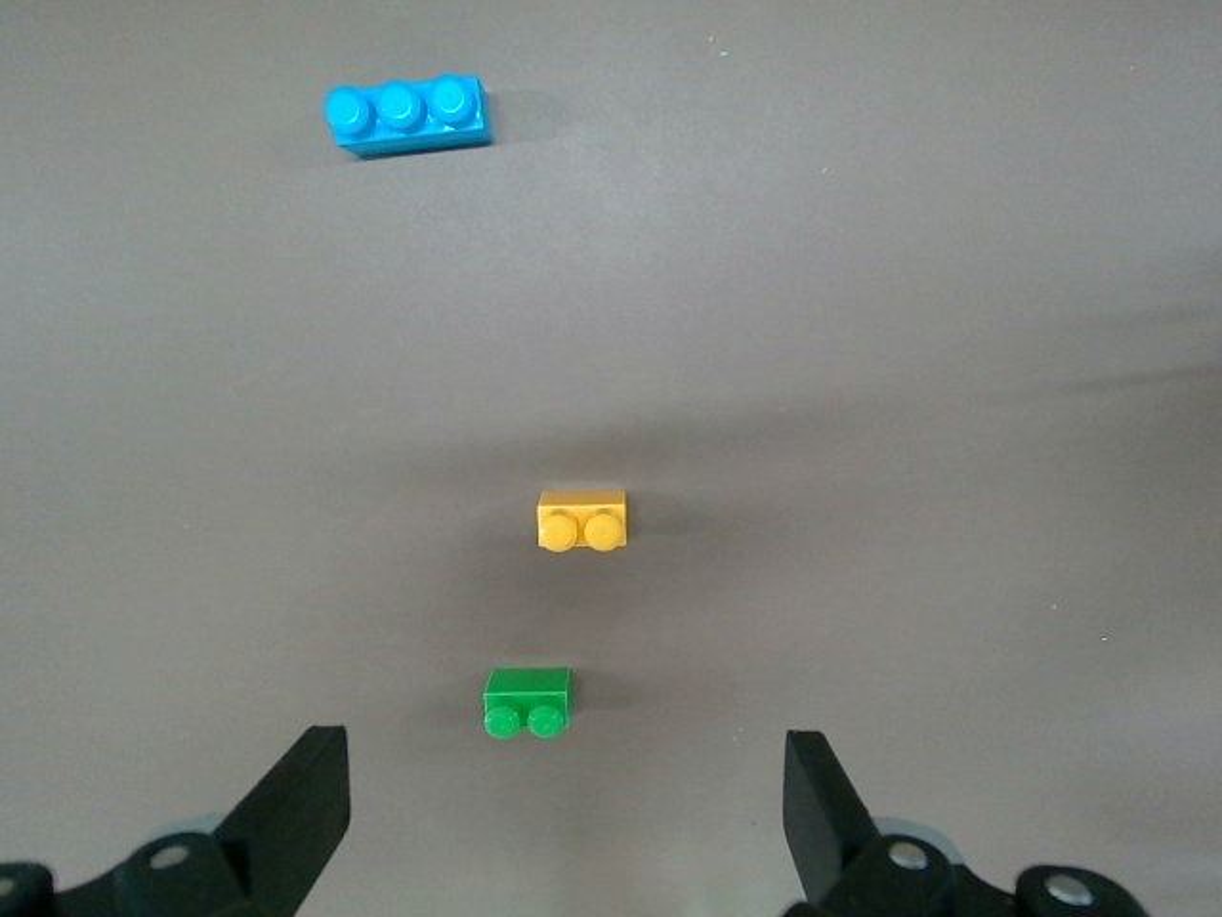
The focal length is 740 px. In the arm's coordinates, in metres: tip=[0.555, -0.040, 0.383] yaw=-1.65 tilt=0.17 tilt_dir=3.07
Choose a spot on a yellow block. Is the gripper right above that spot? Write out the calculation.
Yellow block: at (583, 522)
Where the gripper would land: (601, 415)
Offset right in the picture: about -0.014 m
Offset up in the picture: about -0.067 m
Picture right, in the arm's axes = (cos(yaw), sin(yaw)) = (cos(-1.65), sin(-1.65)) = (-0.079, -0.997)
Picture up, in the arm's axes = (-sin(yaw), cos(yaw)) = (0.997, -0.079)
Move = offset right * picture right + offset up * picture up = -0.014 * (-0.079, -0.997) + (-0.067) * (0.997, -0.079) = (-0.066, 0.019) m
Target = tip + move = (0.555, -0.040) + (-0.066, 0.019) = (0.489, -0.021) m
Length of the move = sqrt((-0.066)^2 + 0.019^2) = 0.069 m
Lined up (within 0.02 m)? 0.069 >= 0.02, so no
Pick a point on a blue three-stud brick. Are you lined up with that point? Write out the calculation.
Blue three-stud brick: at (405, 111)
Where the gripper would land: (601, 415)
Offset right in the picture: about -0.112 m
Offset up in the picture: about 0.198 m
Picture right, in the arm's axes = (cos(yaw), sin(yaw)) = (cos(-1.65), sin(-1.65)) = (-0.079, -0.997)
Picture up, in the arm's axes = (-sin(yaw), cos(yaw)) = (0.997, -0.079)
Move = offset right * picture right + offset up * picture up = -0.112 * (-0.079, -0.997) + 0.198 * (0.997, -0.079) = (0.206, 0.096) m
Target = tip + move = (0.555, -0.040) + (0.206, 0.096) = (0.761, 0.056) m
Length of the move = sqrt(0.206^2 + 0.096^2) = 0.227 m
Lined up (within 0.02 m)? 0.227 >= 0.02, so no
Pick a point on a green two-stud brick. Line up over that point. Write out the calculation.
Green two-stud brick: at (529, 702)
Where the gripper would land: (601, 415)
Offset right in the picture: about -0.058 m
Offset up in the picture: about -0.206 m
Picture right, in the arm's axes = (cos(yaw), sin(yaw)) = (cos(-1.65), sin(-1.65)) = (-0.079, -0.997)
Picture up, in the arm's axes = (-sin(yaw), cos(yaw)) = (0.997, -0.079)
Move = offset right * picture right + offset up * picture up = -0.058 * (-0.079, -0.997) + (-0.206) * (0.997, -0.079) = (-0.201, 0.074) m
Target = tip + move = (0.555, -0.040) + (-0.201, 0.074) = (0.354, 0.034) m
Length of the move = sqrt((-0.201)^2 + 0.074^2) = 0.214 m
Lined up before the move (within 0.02 m)? 0.214 >= 0.02, so no
